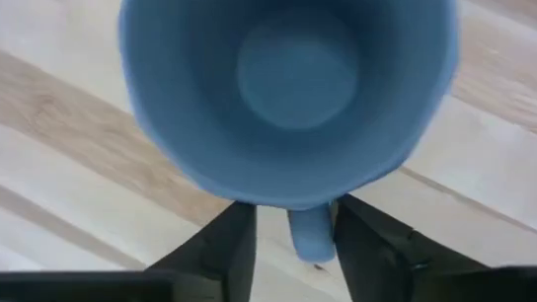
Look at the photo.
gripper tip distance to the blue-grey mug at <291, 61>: 6.9 centimetres
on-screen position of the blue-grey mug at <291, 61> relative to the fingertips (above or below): above
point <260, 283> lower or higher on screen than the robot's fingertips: lower
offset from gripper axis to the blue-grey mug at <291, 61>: right 0.3 centimetres and up 4.1 centimetres
